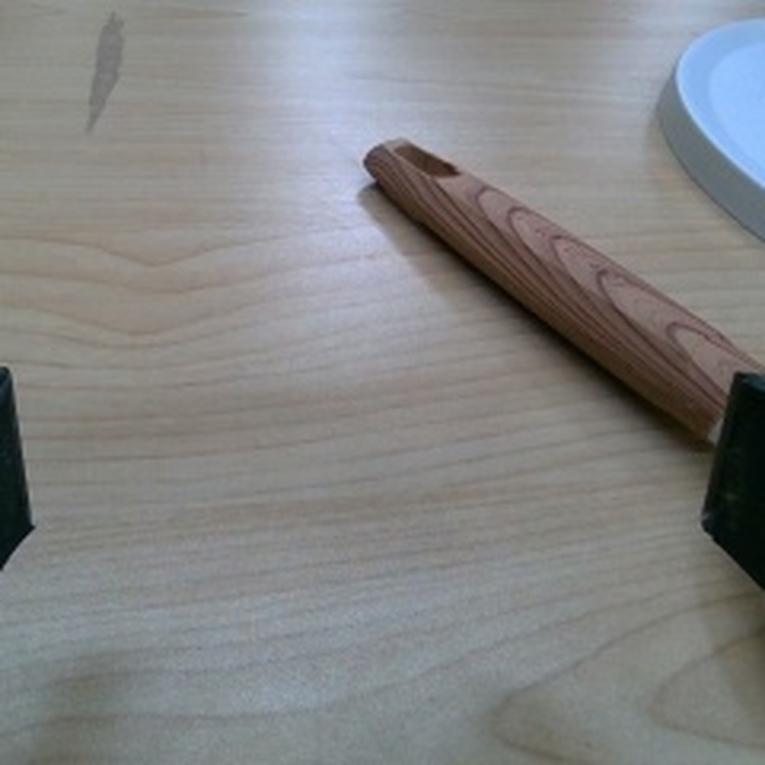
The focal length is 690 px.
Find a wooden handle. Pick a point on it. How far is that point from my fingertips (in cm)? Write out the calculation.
Where the fingertips would meet: at (355, 395), depth ≈ 11.2 cm
Wooden handle: at (651, 342), depth ≈ 14.5 cm
Forward = object depth - fingertip depth = 14.5 - 11.2 = 3.3 cm
Right of the fingertips ≈ 6.5 cm
Down from the fingertips ≈ -1.0 cm
Total distance = sqrt(forward^2 + right^2 + down^2) = sqrt(3.3^2 + 6.5^2 + (-1.0)^2) = 7.4 cm
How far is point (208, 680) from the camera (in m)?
0.111
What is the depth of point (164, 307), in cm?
16.7
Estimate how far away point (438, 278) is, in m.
0.180
